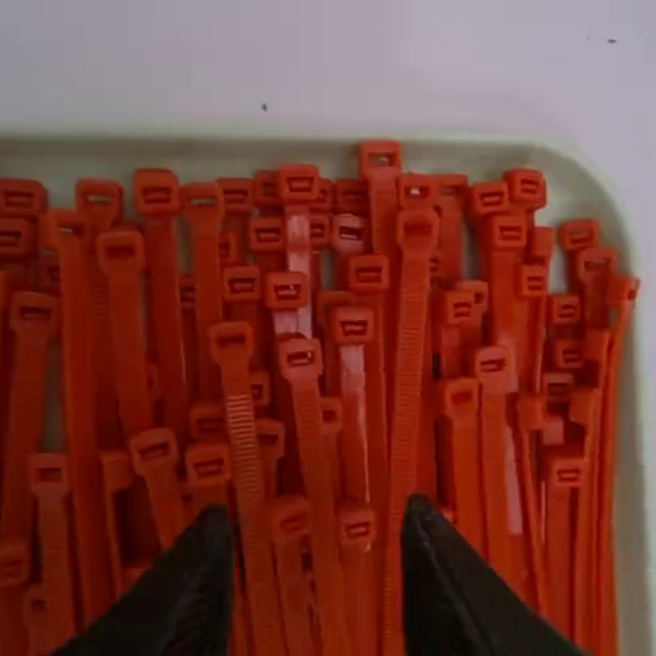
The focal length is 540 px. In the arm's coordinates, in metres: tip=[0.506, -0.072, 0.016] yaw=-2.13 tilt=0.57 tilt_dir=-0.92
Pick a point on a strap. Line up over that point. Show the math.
Strap: pixel (299, 358)
Going straight down, the gripper lands at: (297, 498)
Offset right in the picture ≈ 0.001 m
Offset up in the picture ≈ 0.030 m
Picture right, in the arm's axes = (cos(yaw), sin(yaw)) = (cos(-2.13), sin(-2.13)) = (-0.531, -0.848)
Picture up, in the arm's axes = (-sin(yaw), cos(yaw)) = (0.848, -0.531)
Move = offset right × picture right + offset up × picture up = 0.001 × (-0.531, -0.848) + 0.030 × (0.848, -0.531) = (0.025, -0.017) m
Target = tip + move = (0.506, -0.072) + (0.025, -0.017) = (0.531, -0.089) m
Length of the move = √(0.025² + (-0.017)²) = 0.030 m
Lined up to begin with (within 0.02 m)? 0.030 ≥ 0.02, so no
